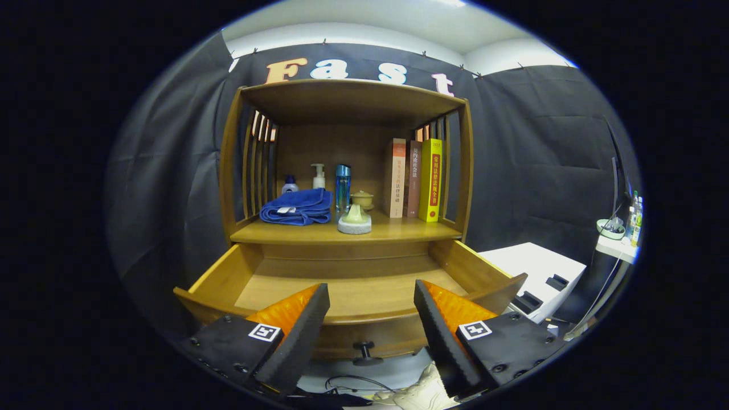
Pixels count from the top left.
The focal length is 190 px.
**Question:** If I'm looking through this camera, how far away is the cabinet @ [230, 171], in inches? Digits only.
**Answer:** 12.8

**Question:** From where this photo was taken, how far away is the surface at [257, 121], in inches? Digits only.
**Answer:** 16.7

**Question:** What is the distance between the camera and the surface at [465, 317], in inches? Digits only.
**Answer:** 3.3

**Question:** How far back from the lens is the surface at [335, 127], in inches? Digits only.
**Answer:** 26.1

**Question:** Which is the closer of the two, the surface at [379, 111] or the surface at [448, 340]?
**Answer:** surface at [448, 340]

